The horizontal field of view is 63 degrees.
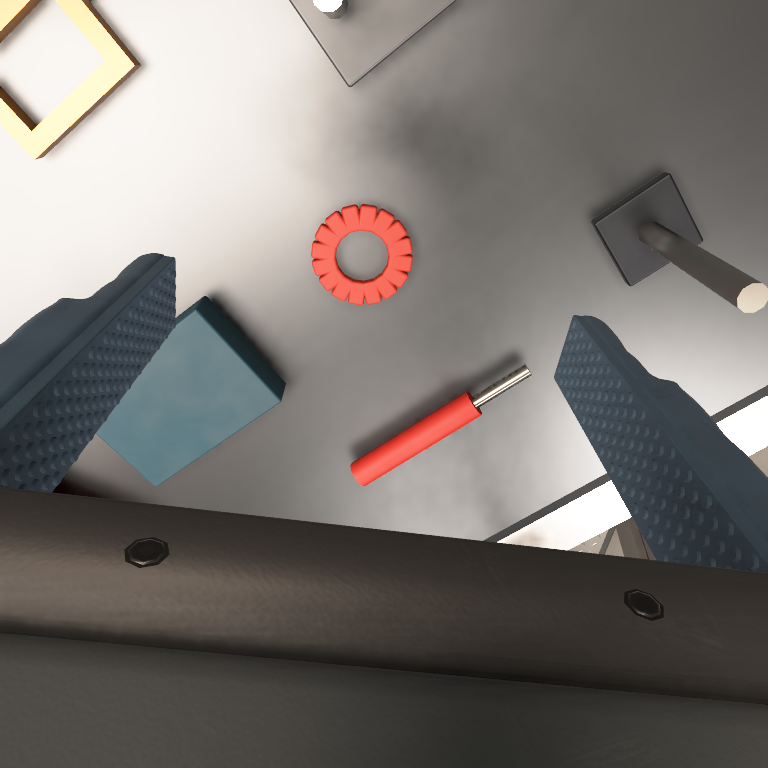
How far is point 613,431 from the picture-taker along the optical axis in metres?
0.167

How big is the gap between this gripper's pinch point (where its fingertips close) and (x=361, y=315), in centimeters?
25.4

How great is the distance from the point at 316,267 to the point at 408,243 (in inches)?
2.58

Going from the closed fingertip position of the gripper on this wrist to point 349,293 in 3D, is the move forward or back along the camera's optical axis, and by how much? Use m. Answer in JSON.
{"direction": "forward", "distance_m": 0.237}

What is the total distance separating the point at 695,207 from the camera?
0.427 m

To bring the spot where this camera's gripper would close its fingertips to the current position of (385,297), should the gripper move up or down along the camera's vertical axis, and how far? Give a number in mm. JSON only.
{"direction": "up", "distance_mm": 40}

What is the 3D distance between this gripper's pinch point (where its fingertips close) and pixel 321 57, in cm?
25.1

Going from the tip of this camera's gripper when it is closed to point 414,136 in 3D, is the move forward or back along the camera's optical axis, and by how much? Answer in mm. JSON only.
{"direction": "forward", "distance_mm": 196}

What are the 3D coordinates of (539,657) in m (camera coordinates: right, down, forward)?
(0.016, 0.029, 0.066)

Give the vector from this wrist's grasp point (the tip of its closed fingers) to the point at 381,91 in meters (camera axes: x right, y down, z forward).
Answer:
(0.002, -0.161, 0.184)

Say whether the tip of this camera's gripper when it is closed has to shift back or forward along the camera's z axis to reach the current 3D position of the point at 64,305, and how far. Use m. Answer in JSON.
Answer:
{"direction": "back", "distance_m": 0.057}

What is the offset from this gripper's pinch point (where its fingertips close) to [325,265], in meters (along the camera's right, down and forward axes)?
(-0.037, -0.061, 0.226)

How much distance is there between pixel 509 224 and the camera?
16.94 inches

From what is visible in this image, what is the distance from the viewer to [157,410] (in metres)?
0.459

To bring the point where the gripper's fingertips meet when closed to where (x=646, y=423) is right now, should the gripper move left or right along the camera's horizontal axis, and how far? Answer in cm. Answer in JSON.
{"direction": "right", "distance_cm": 6.6}

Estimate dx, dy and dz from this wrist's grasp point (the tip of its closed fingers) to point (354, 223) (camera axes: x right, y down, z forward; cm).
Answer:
(-1.7, -8.7, 21.3)

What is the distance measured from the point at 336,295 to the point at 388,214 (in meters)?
0.067

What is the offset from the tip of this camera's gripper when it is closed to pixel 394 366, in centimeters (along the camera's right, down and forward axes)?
(1.1, 0.8, 27.2)

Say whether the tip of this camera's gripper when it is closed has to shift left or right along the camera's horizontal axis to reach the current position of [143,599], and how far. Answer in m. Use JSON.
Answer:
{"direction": "left", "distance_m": 0.022}

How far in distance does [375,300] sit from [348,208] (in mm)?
67
